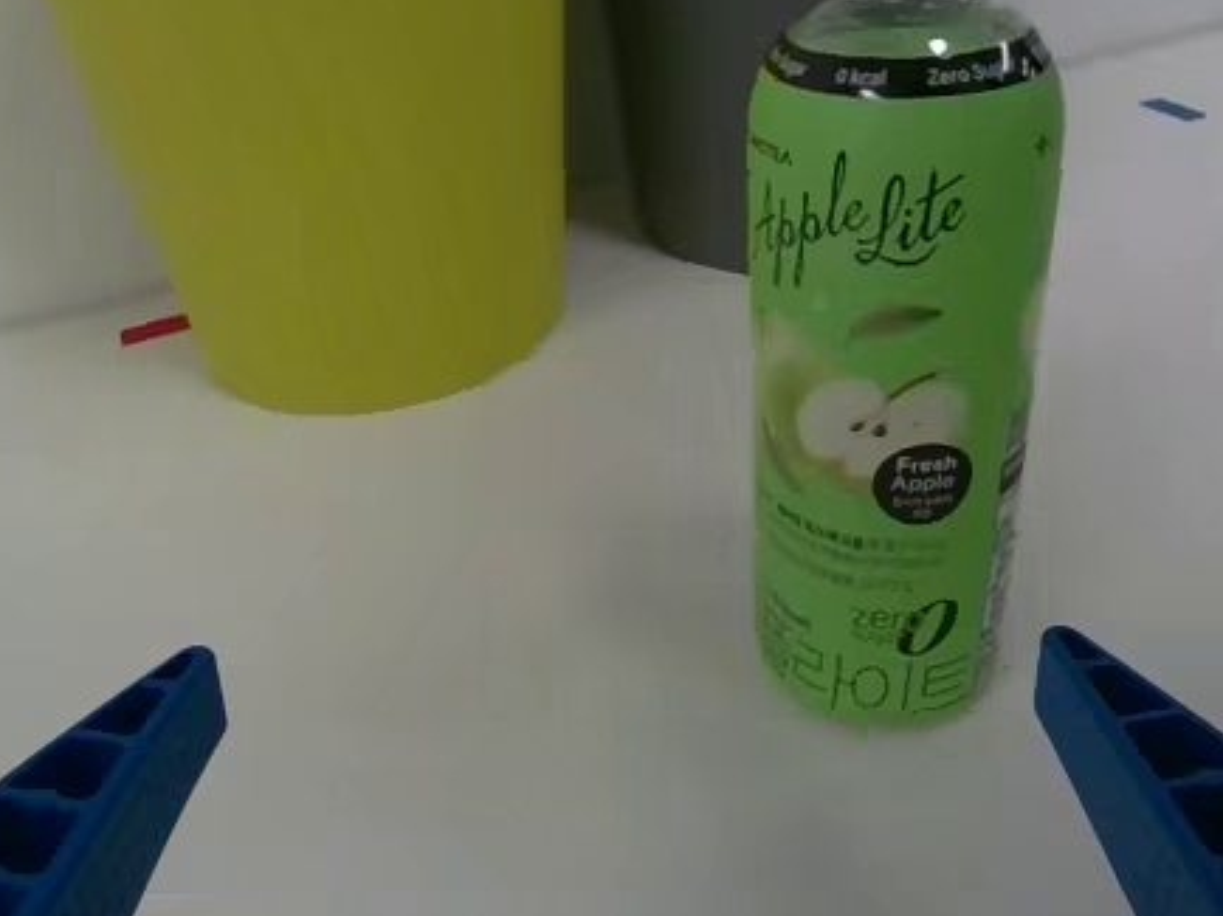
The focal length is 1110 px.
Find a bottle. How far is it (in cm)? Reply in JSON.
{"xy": [903, 176], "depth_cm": 19.9}
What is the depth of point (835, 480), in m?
0.239
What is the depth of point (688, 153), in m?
0.492
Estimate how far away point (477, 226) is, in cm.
41.1
